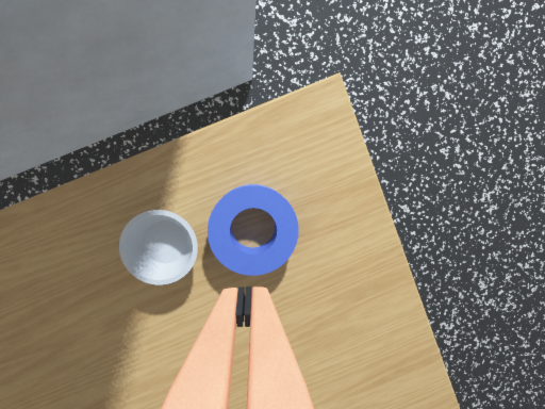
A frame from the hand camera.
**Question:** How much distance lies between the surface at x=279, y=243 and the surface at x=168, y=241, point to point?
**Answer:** about 3 inches

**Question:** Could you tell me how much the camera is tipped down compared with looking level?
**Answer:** about 82°

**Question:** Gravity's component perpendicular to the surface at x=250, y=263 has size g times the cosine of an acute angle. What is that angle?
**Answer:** about 0°

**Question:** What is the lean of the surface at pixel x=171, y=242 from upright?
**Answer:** about 90°

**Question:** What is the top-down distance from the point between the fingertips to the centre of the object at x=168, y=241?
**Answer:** about 2 inches

